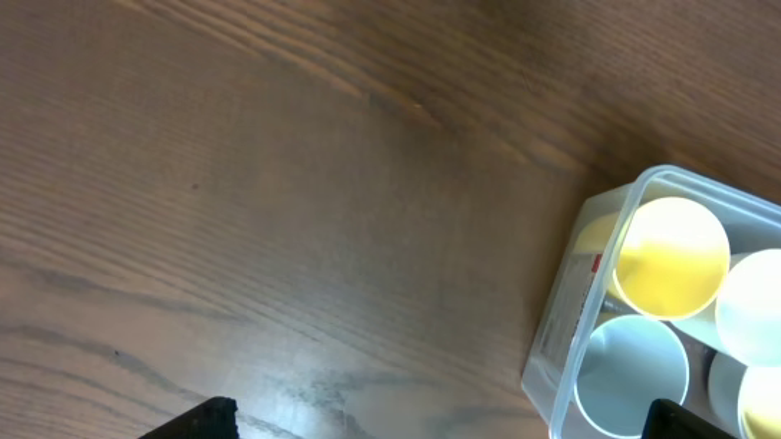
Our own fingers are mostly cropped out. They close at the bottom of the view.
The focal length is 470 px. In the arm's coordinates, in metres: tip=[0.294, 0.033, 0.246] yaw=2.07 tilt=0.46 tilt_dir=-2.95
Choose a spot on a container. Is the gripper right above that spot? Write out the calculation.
Container: at (764, 227)
Where the gripper would land: (382, 295)
Offset right in the image ≈ 0.241 m
Offset up in the image ≈ 0.051 m
Image right, in the arm's axes = (cos(yaw), sin(yaw)) = (cos(2.07), sin(2.07)) = (-0.479, 0.878)
Image up, in the arm's axes = (-sin(yaw), cos(yaw)) = (-0.878, -0.479)
Move = offset right × image right + offset up × image up = 0.241 × (-0.479, 0.878) + 0.051 × (-0.878, -0.479) = (-0.160, 0.187) m
New position = tip + move = (0.294, 0.033) + (-0.160, 0.187) = (0.134, 0.220) m
Length of the move = √((-0.160)² + 0.187²) = 0.246 m
Lined up (within 0.02 m)? 0.246 ≥ 0.02, so no
